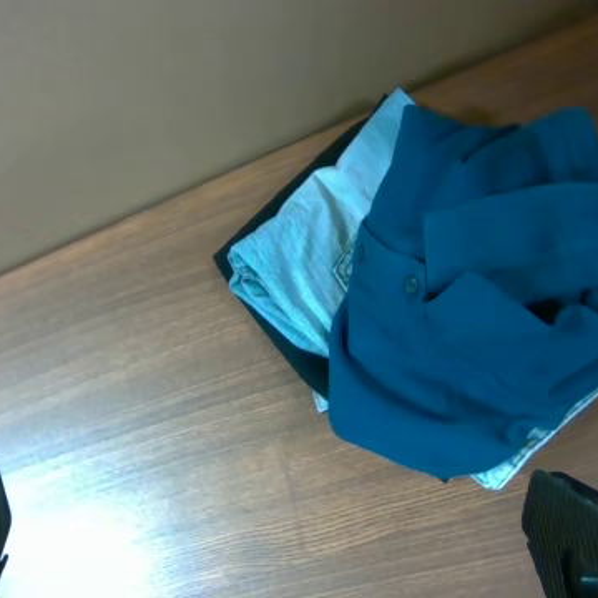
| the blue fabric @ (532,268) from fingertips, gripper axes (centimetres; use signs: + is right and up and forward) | 15, -5, 23 |
